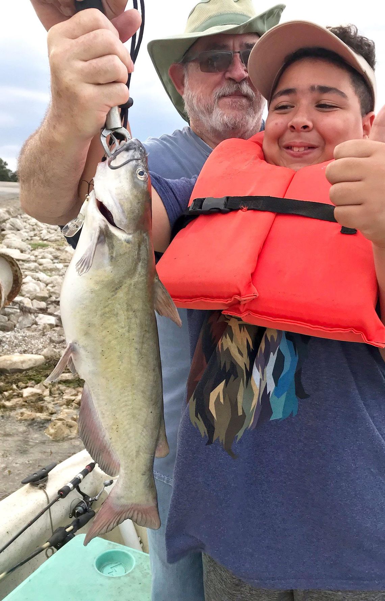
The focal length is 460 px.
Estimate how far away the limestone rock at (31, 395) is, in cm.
781.2
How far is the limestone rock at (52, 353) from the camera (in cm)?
903.9
